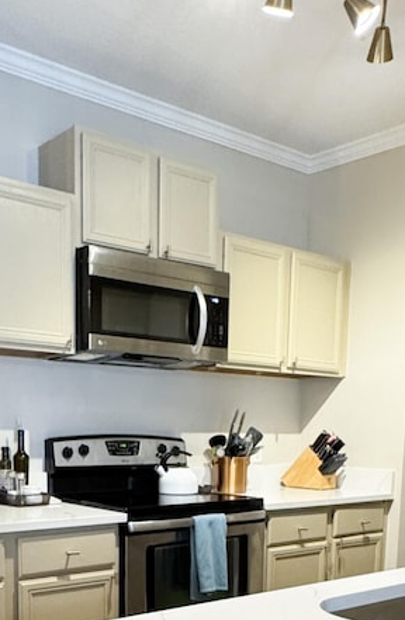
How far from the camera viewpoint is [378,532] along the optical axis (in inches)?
133

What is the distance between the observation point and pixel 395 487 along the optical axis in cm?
342

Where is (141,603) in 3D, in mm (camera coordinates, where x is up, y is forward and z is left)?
(-1088, 2380, 225)

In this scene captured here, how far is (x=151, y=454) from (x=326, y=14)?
1.91 meters

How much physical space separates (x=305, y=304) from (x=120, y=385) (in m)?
1.10

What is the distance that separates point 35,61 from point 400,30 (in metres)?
1.43

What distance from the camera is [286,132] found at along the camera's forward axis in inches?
148

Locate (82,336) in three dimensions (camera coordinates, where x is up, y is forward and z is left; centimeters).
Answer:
(-12, 272, 48)

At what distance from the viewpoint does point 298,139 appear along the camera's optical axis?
385 cm

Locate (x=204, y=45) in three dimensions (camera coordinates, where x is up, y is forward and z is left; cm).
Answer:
(99, 286, 0)

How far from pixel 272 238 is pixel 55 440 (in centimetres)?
175

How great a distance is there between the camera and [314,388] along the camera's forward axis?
12.9 ft

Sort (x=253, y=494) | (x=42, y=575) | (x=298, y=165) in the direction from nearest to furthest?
(x=42, y=575)
(x=253, y=494)
(x=298, y=165)

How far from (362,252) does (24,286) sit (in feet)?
6.41

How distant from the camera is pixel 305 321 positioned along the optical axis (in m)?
3.65

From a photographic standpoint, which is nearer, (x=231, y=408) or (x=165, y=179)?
(x=165, y=179)

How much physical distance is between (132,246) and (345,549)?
5.74 ft

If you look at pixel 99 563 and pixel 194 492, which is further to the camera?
pixel 194 492

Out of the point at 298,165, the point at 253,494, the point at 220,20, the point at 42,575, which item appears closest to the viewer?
the point at 42,575

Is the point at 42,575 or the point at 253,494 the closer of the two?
the point at 42,575

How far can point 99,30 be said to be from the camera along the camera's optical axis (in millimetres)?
2758

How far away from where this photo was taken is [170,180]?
3.08 metres

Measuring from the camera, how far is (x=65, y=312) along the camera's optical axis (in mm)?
2709
